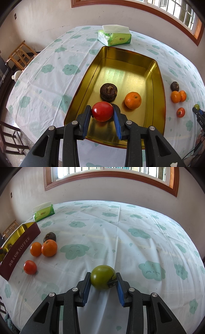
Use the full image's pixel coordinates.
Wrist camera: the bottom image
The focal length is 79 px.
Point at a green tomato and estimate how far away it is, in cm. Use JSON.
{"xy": [102, 276], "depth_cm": 9.8}
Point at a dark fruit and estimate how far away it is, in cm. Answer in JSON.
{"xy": [49, 236], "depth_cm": 16.8}
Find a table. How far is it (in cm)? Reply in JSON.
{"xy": [128, 244], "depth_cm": 17.7}
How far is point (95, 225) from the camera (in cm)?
23.4
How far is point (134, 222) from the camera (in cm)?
25.8
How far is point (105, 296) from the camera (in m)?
0.107
